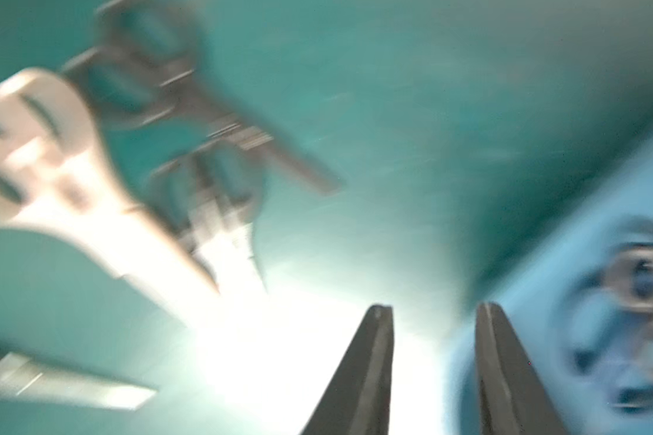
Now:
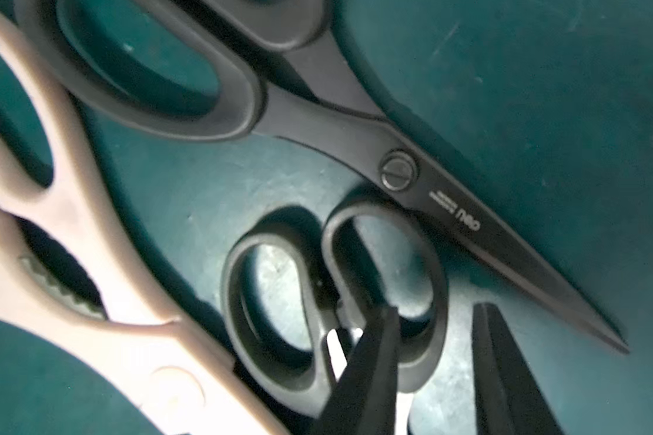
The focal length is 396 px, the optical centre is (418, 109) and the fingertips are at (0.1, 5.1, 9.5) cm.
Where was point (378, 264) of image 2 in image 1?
[225, 168]
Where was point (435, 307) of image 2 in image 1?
[253, 183]
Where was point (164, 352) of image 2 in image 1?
[125, 224]
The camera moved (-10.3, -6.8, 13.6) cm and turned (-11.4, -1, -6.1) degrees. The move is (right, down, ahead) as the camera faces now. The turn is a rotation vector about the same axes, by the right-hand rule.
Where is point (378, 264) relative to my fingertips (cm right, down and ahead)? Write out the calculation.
In image 1: (225, 168)
Lens distortion: small
With the camera's turn undone = (225, 168) rotated by (11.4, 1, 6.1) degrees = (233, 69)
Parallax in y = 69 - 264 = -195 px
Pixels from centre = 69 - 109 = -40 px
Depth = (focal length * move down - pixels from centre * move ahead) / parallax = (396 * (-6.8) - (-40) * 13.6) / (-195) = (-2692.8 - (-544)) / (-195) = -2148.8 / (-195) = 11.0 cm
Right of the camera: about -1.1 cm
Down from the camera: about 4.0 cm
Offset = (right, down, depth) - fingertips = (-1.1, 4.0, 11.0) - (0.1, 5.1, 9.5) = (-1.2, -1.1, 1.5) cm
Is that point where the fingertips would close? no
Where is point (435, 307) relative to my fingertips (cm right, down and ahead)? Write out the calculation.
In image 1: (253, 183)
Lens distortion: small
With the camera's turn undone = (253, 183) rotated by (11.4, 1, 6.1) degrees = (260, 86)
Parallax in y = 86 - 307 = -221 px
Pixels from centre = 86 - 109 = -23 px
Depth = (focal length * move down - pixels from centre * move ahead) / parallax = (396 * (-6.8) - (-23) * 13.6) / (-221) = (-2692.8 - (-312.8)) / (-221) = -2380 / (-221) = 10.8 cm
Right of the camera: about 0.4 cm
Down from the camera: about 5.0 cm
Offset = (right, down, depth) - fingertips = (0.4, 5.0, 10.8) - (0.1, 5.1, 9.5) = (0.3, -0.1, 1.3) cm
Is that point where the fingertips would close? maybe
